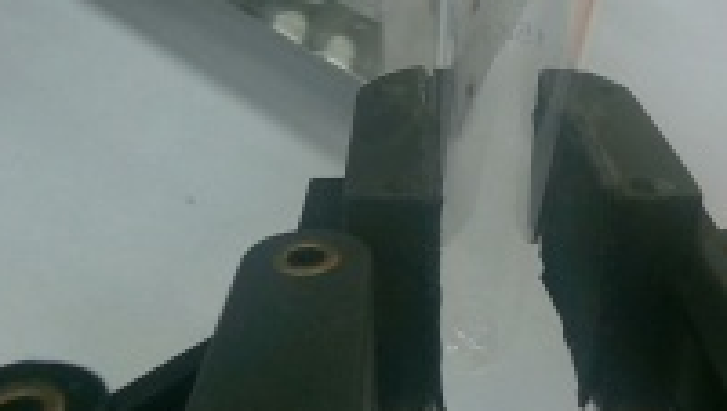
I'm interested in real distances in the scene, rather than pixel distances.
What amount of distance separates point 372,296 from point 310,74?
17.0 cm

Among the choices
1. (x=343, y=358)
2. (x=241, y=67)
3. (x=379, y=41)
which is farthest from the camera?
(x=241, y=67)

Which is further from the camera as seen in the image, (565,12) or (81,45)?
(81,45)

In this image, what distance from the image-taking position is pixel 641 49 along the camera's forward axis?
0.749 ft

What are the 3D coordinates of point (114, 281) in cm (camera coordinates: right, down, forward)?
(-6.0, 1.8, 19.9)

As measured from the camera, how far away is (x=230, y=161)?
0.711 feet

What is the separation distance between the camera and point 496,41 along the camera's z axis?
0.076 m

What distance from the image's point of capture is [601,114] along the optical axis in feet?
0.292

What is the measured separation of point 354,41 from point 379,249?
0.456ft

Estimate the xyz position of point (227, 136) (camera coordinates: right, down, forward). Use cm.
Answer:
(-3.7, -1.9, 22.2)

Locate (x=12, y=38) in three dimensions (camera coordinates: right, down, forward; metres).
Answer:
(-0.108, -0.052, 0.250)

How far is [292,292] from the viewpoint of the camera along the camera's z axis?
7.0 centimetres

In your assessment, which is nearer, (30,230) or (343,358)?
(343,358)

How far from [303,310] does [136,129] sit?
171 mm

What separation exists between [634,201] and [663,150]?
0.035ft

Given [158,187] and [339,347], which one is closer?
[339,347]

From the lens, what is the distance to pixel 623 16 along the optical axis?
23.7 centimetres

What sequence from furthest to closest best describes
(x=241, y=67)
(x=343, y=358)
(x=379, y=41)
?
(x=241, y=67), (x=379, y=41), (x=343, y=358)

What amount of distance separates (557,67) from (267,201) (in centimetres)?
13.9

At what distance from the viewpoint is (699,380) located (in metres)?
0.075

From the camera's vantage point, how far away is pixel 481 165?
88 mm

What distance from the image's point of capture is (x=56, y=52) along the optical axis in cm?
24.6
